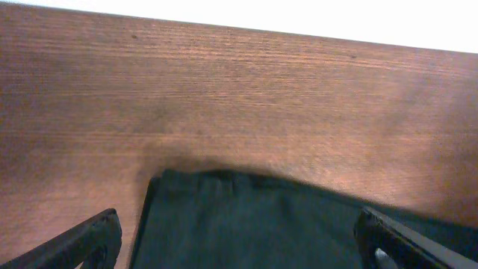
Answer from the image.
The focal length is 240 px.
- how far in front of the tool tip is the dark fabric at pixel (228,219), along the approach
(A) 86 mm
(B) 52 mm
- B
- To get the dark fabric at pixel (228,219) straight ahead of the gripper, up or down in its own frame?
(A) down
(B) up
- A
